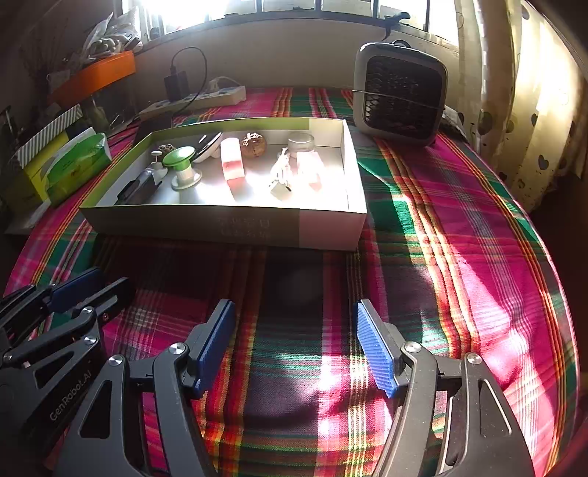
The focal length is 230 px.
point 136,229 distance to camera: 151 mm
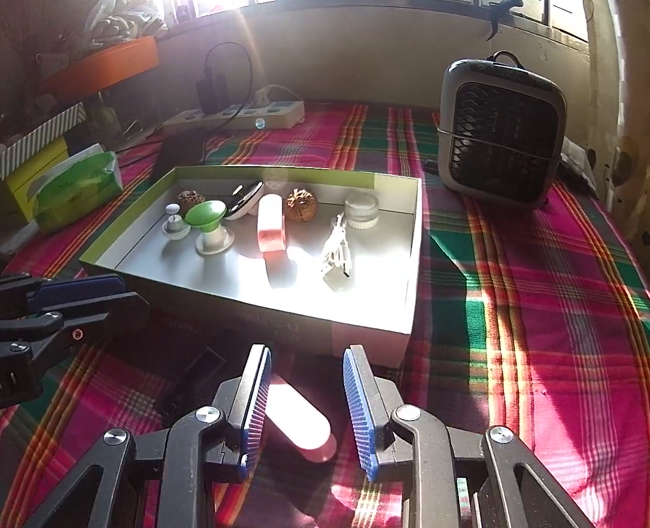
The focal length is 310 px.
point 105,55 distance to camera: 363 mm
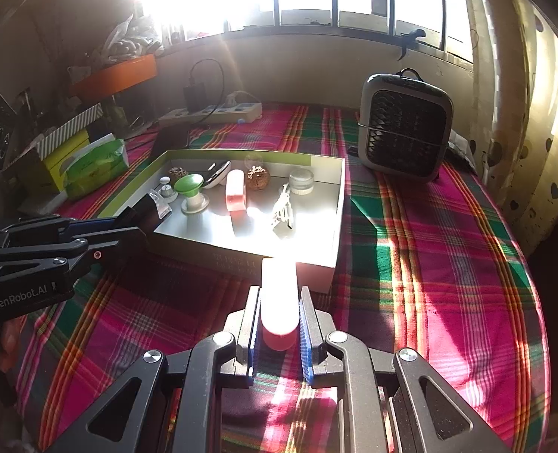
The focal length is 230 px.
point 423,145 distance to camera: 225 mm
